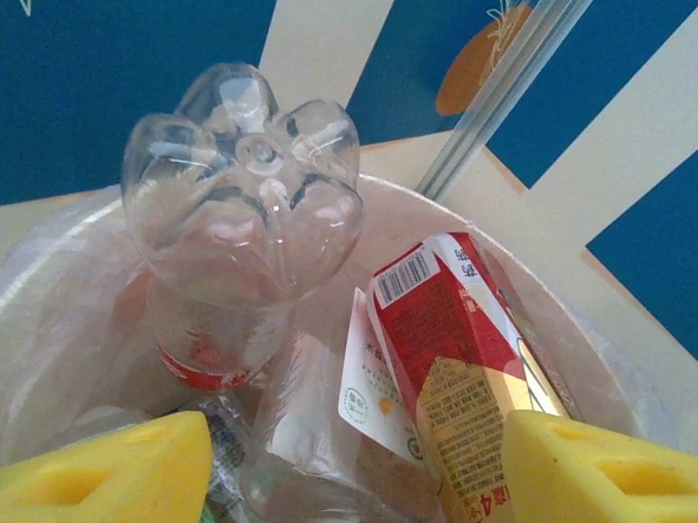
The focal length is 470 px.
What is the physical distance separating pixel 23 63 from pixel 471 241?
11.06 inches

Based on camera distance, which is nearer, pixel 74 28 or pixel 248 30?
pixel 74 28

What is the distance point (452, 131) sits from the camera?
0.70 meters

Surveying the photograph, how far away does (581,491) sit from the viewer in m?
0.06

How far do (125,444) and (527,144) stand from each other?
2.226 ft

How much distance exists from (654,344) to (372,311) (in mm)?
551

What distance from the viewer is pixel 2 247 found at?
1.216 ft

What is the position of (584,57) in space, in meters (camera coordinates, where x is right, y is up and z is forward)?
(0.294, 0.255, 0.575)

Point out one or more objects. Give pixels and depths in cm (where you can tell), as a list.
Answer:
- bin [384,220]: 25.2 cm
- bottom-up clear bottle [248,203]

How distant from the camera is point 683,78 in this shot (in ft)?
1.68

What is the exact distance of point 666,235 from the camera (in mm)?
563

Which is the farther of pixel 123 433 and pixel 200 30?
pixel 200 30

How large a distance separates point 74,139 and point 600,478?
378 millimetres

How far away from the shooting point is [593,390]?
0.677ft

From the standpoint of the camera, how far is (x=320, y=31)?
0.39m

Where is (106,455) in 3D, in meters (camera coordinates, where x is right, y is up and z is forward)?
(-0.038, -0.030, 0.072)

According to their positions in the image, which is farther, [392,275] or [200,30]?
[200,30]

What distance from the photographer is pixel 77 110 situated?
318mm
